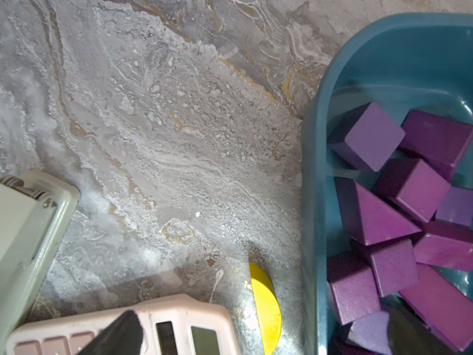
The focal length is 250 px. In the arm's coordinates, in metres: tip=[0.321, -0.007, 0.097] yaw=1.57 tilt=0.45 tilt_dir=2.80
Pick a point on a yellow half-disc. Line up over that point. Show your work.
Yellow half-disc: pixel (266, 302)
Where the gripper would land: (246, 248)
Offset right in the picture ≈ 0.011 m
Offset up in the picture ≈ -0.026 m
Picture right, in the arm's axes = (cos(yaw), sin(yaw)) = (cos(1.57), sin(1.57)) = (0.001, 1.000)
Picture up, in the arm's axes = (-sin(yaw), cos(yaw)) = (-1.000, 0.001)
Move = offset right × picture right + offset up × picture up = 0.011 × (0.001, 1.000) + (-0.026) × (-1.000, 0.001) = (0.026, 0.011) m
New position = tip + move = (0.321, -0.007) + (0.026, 0.011) = (0.347, 0.004) m
Length of the move = √(0.026² + 0.011²) = 0.028 m
Lined up already (within 0.02 m)? 0.028 ≥ 0.02, so no
